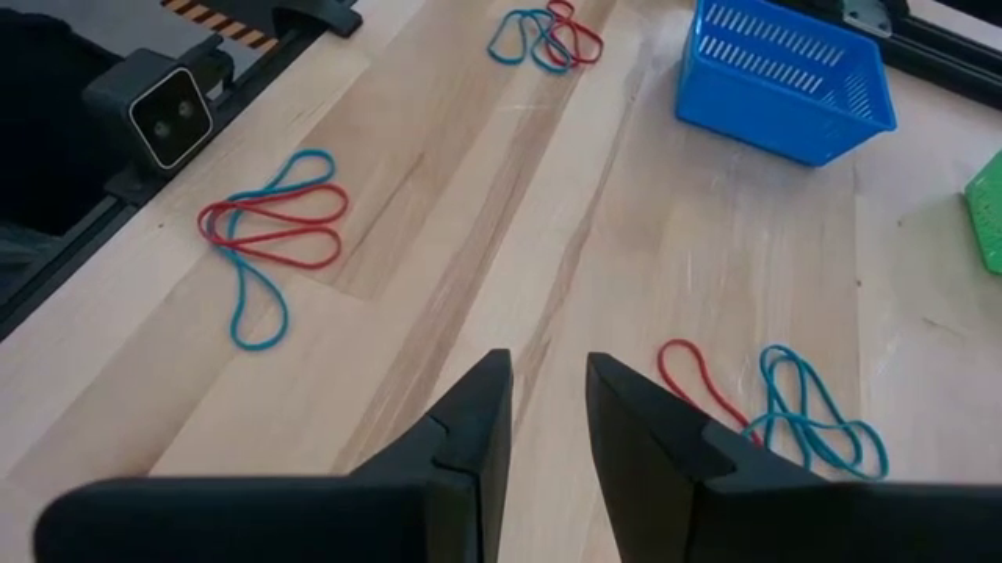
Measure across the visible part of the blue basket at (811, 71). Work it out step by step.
Actual span ≈ 15.4 cm
Opposite edges: (686, 47), (894, 121)
Apparent span = √((894 − 686)² + (121 − 47)²) = 221 px
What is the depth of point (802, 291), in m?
0.33
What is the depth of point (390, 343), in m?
0.26
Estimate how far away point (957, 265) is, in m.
0.38
